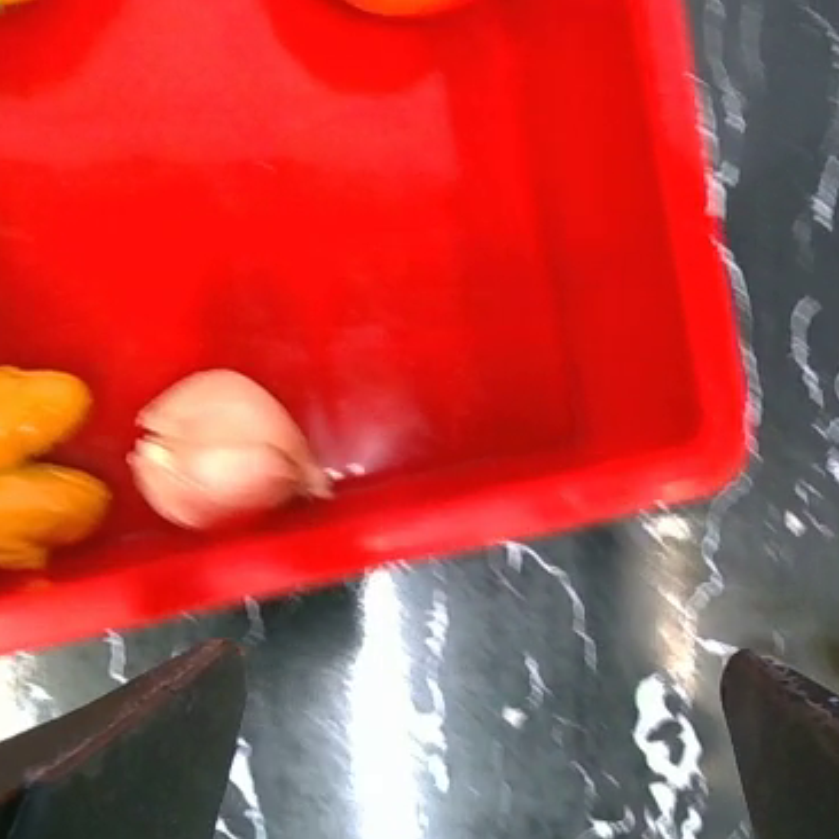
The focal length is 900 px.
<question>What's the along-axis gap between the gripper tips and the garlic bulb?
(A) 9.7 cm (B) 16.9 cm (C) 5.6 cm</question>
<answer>(A)</answer>
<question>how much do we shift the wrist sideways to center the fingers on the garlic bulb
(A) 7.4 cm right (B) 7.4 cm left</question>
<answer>(B)</answer>
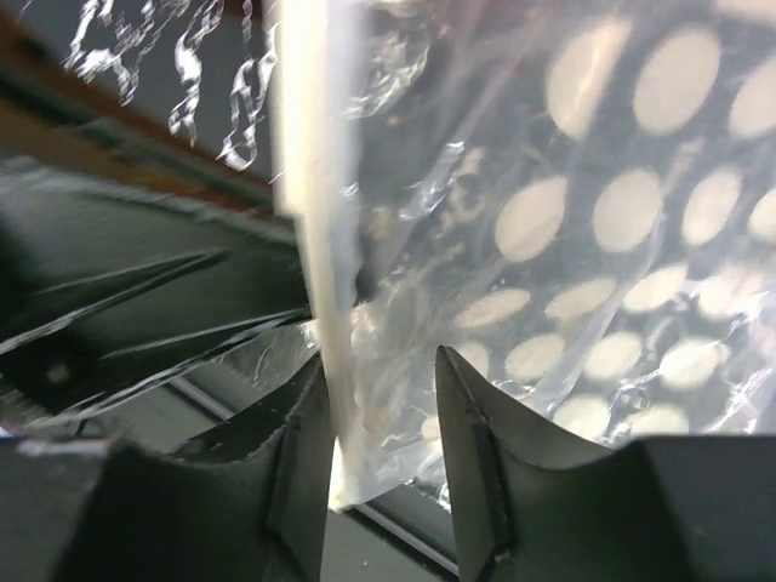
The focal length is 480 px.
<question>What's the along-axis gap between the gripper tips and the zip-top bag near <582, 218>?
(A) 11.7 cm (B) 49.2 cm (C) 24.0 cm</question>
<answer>(A)</answer>
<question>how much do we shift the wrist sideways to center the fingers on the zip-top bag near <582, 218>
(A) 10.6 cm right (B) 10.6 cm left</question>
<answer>(A)</answer>
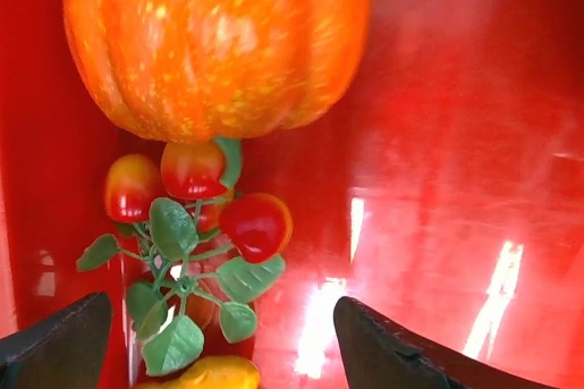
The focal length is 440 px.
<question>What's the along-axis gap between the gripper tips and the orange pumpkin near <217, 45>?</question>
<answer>1.4 cm</answer>
